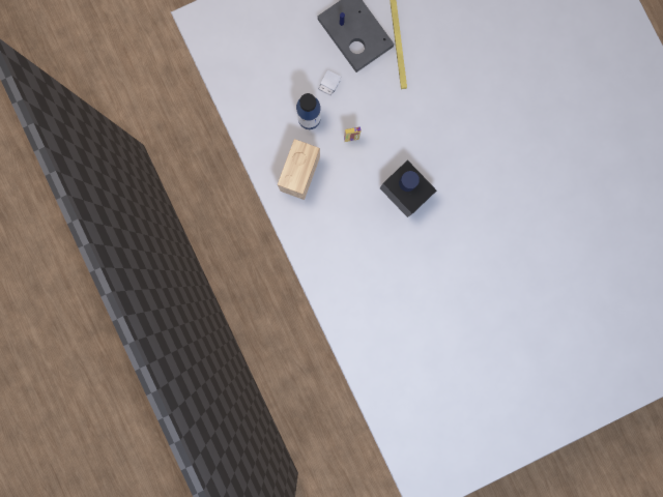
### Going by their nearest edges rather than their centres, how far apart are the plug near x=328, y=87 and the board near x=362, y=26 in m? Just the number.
0.03

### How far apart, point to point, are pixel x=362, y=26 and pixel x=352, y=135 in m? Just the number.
0.23

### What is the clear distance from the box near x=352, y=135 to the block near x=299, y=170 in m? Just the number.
0.06

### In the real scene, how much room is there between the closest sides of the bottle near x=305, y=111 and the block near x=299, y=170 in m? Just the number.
0.04

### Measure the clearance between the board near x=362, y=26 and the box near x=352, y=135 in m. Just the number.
0.13

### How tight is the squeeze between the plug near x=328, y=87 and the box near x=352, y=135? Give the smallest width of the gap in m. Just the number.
0.09

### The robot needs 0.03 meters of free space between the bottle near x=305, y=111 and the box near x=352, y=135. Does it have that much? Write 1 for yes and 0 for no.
1

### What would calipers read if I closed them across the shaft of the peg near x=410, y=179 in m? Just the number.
0.03

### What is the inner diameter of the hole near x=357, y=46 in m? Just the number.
0.03

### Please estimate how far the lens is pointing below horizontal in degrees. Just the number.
87

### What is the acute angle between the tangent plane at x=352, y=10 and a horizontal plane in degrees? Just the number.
0

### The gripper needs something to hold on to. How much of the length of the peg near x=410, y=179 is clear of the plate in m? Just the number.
0.04

